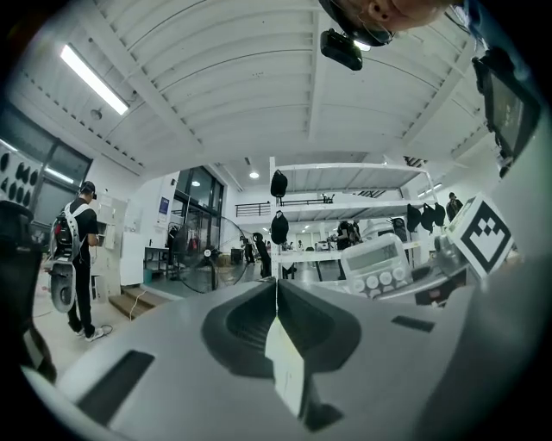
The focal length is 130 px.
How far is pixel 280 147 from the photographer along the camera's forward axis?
6.439 feet

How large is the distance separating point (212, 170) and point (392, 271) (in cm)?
695.8

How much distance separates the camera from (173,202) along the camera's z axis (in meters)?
3.737

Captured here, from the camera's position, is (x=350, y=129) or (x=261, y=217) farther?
(x=261, y=217)

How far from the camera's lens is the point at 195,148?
186.0 centimetres

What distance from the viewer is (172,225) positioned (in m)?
3.340

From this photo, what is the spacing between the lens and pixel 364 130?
172.6 centimetres

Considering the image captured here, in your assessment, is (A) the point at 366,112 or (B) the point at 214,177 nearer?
(A) the point at 366,112

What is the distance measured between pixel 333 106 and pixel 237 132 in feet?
4.926

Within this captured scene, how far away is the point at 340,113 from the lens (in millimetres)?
1483

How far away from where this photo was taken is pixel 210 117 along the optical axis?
148.8 cm

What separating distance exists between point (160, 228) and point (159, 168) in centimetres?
166.5

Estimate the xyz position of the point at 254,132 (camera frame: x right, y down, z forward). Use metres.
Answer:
(-0.353, -1.413, 1.865)

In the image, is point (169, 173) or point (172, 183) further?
point (172, 183)

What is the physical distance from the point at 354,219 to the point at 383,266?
1.682 metres

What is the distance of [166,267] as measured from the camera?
279.0 centimetres

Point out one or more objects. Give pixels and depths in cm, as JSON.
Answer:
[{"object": "calculator", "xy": [376, 263], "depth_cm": 15.0}]

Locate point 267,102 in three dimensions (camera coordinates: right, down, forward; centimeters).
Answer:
(-11.7, -154.0, 137.8)
